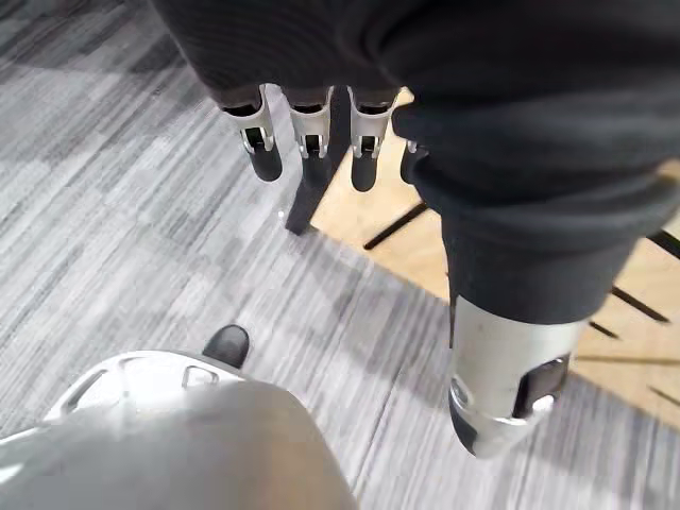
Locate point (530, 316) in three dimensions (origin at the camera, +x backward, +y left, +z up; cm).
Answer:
(-6.7, -3.8, -1.1)

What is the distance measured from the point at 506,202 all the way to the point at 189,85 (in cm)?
80.6

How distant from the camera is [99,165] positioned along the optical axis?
593mm

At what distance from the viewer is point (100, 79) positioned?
64.0 centimetres

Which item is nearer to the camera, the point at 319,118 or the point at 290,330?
the point at 319,118

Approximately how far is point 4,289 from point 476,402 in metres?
0.723

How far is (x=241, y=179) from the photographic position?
0.654 m

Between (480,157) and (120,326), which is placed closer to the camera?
(480,157)

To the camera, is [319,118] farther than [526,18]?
Yes

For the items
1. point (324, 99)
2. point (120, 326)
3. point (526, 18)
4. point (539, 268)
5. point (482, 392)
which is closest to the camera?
point (526, 18)

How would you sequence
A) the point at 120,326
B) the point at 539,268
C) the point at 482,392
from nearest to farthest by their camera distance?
the point at 539,268 → the point at 482,392 → the point at 120,326

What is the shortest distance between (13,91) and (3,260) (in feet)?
1.120

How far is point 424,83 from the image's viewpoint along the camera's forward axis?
2.15 inches

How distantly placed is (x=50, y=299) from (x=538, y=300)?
69.8 centimetres

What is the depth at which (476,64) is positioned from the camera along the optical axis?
47mm

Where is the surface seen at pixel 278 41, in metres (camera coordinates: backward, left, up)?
(-0.069, 0.015, 0.048)

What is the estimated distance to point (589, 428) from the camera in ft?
2.406

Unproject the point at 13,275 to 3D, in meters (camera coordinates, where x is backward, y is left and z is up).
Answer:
(-0.518, 0.545, -0.017)

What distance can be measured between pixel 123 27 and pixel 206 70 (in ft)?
2.863

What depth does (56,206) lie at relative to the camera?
0.559 m

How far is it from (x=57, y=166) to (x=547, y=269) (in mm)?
781

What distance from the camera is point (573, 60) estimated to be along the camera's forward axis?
1.64 inches

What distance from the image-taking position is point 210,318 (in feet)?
1.884
